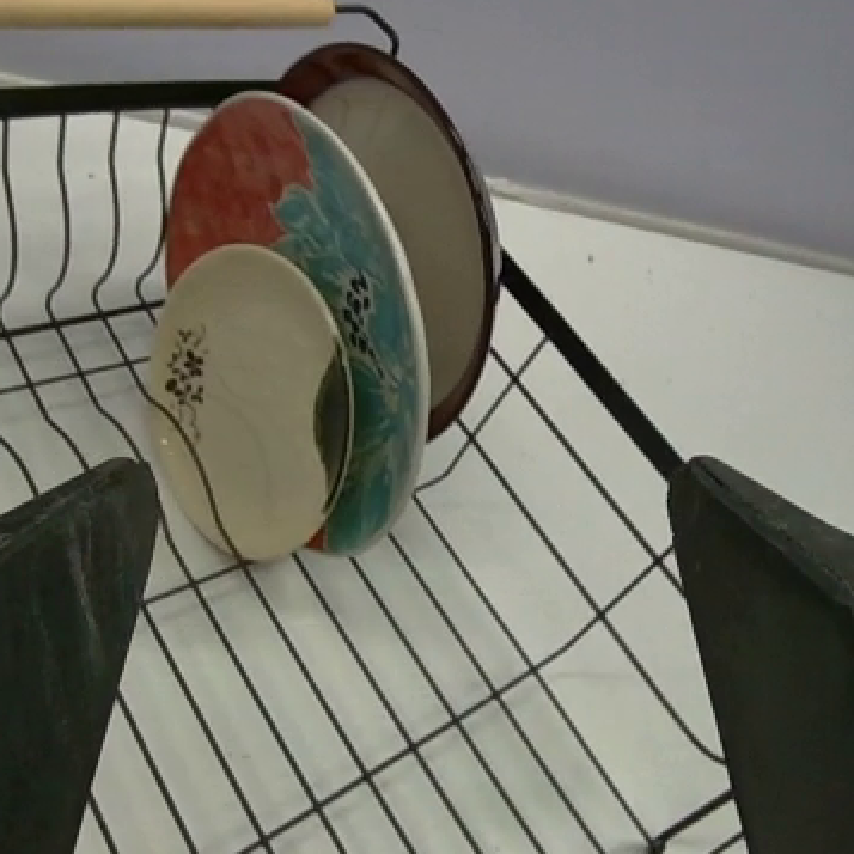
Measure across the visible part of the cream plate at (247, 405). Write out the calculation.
Actual size ≈ 15.1 cm
Edge pixels: (241, 244), (256, 557)
Size in pixels = √((256 − 241)² + (557 − 244)²) = 313 px
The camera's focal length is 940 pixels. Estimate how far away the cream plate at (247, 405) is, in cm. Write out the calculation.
Distance from the camera = focal length × actual size ÷ size in pixels = 940 × 15.1 ÷ 313 = 45.3 cm
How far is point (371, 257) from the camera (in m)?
0.38
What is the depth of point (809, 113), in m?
0.81
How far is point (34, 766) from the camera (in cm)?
10.7
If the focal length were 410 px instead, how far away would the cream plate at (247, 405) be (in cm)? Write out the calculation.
Distance from the camera = focal length × actual size ÷ size in pixels = 410 × 15.1 ÷ 313 = 19.8 cm
